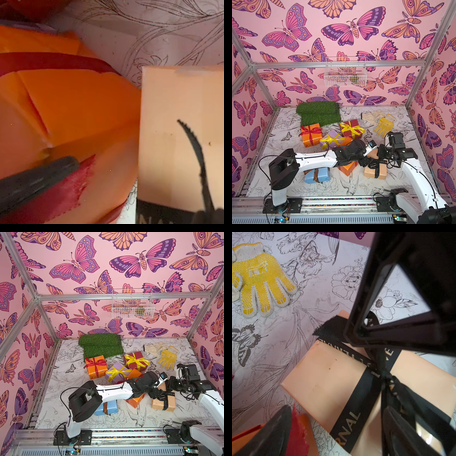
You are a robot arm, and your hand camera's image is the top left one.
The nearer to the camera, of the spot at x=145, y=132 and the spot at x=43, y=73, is the spot at x=145, y=132.
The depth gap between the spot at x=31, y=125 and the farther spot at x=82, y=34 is 12.2 cm.
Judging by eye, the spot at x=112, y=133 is 18.8 cm from the camera.
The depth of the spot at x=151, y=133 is 17.0 cm.
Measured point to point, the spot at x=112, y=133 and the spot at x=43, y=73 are 5.7 cm apart.
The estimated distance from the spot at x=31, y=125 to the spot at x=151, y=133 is 6.2 cm.
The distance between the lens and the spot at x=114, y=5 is 26.2 cm.
